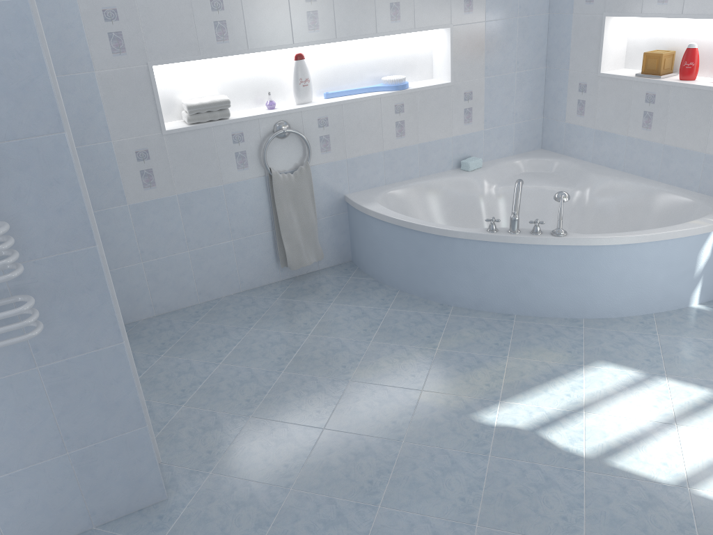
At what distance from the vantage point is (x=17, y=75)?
1.56 meters

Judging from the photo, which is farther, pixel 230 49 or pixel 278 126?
pixel 278 126

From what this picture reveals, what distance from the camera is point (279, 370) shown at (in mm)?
2908

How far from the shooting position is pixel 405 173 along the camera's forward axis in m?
3.91

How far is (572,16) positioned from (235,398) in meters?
3.03

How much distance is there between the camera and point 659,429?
93.2 inches

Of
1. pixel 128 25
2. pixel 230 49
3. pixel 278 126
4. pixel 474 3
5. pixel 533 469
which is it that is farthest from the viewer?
pixel 474 3

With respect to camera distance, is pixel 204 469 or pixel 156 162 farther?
pixel 156 162

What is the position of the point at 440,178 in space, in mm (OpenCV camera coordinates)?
(535, -566, 3936)

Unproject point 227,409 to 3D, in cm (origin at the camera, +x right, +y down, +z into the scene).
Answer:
(-56, 61, 268)

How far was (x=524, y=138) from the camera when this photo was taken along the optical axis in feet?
13.9

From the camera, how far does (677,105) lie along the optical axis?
3332mm

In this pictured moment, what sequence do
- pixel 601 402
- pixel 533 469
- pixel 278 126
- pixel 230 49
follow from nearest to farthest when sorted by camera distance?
pixel 533 469
pixel 601 402
pixel 230 49
pixel 278 126

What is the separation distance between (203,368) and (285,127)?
4.53 ft

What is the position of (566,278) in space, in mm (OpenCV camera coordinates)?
(1037, 57, 3051)

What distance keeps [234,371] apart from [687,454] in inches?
75.6

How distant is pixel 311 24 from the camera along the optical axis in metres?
3.30

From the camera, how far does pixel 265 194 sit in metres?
3.53

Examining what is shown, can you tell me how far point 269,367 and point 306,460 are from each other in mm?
674

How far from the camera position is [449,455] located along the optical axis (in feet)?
7.62

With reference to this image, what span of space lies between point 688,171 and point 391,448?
2301mm

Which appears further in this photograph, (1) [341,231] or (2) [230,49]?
(1) [341,231]

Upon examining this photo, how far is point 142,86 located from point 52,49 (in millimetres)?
412
